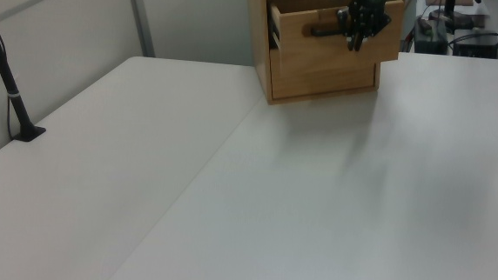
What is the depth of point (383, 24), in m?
1.24
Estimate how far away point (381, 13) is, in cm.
121.2
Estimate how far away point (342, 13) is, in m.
1.21
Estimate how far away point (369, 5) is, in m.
1.16
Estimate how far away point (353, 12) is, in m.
1.20
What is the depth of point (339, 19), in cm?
120.8
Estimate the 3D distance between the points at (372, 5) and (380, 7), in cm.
2.5
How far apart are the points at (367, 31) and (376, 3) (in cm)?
9.3
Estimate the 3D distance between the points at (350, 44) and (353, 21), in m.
0.07
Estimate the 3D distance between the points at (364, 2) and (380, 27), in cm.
9.8
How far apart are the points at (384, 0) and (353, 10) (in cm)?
7.2
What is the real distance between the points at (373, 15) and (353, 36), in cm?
7.1
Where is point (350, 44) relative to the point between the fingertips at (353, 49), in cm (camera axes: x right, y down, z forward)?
-0.9, -0.6, -1.9
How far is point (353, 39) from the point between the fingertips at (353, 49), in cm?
3.7
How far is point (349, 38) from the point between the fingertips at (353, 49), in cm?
3.8
